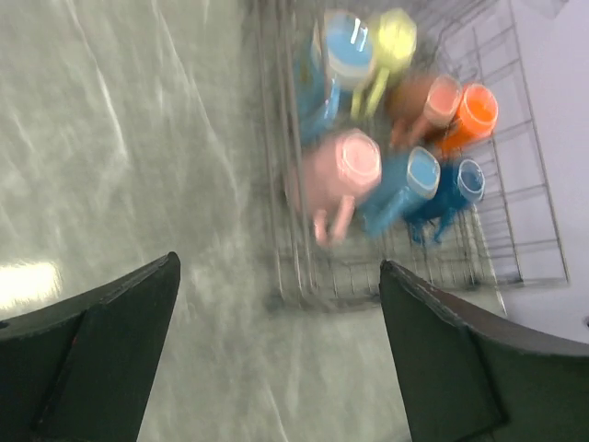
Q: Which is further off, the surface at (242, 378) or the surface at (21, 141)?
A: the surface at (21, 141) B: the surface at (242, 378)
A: B: the surface at (242, 378)
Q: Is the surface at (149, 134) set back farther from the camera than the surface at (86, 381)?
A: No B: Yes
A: B: Yes
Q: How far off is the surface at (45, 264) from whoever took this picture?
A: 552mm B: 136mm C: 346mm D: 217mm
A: C: 346mm
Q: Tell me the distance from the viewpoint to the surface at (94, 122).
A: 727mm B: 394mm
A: B: 394mm
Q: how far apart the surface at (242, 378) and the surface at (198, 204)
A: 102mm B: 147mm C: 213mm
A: C: 213mm
